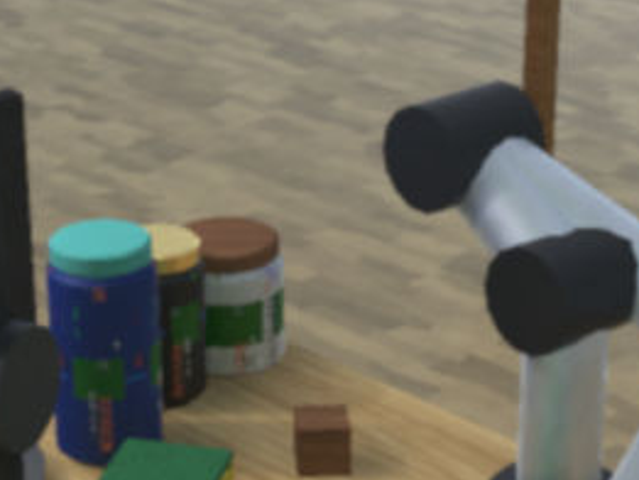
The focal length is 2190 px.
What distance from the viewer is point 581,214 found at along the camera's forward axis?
4.229ft

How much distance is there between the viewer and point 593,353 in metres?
1.283

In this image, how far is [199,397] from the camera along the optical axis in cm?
153.3

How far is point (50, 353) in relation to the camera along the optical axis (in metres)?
1.217

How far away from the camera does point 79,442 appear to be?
1.426 meters

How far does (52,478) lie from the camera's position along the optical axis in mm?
1422
